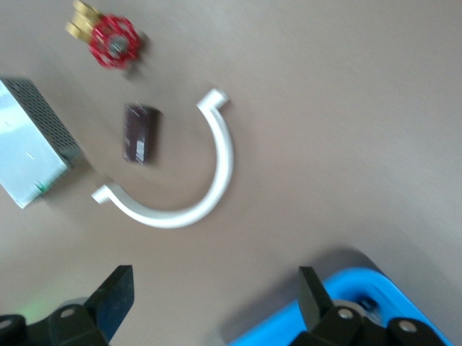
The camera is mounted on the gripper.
- how much to move the arm left or right and up or down so it lines up with the metal box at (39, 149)
Report lengths in cm. No need to be exact.
- Correction is 21 cm to the left and 8 cm up.
- how much to move the arm left or right and up or down so it lines up with the red-wheeled brass valve at (112, 40)
Report lengths in cm. No need to be exact.
- Correction is 10 cm to the left and 18 cm up.
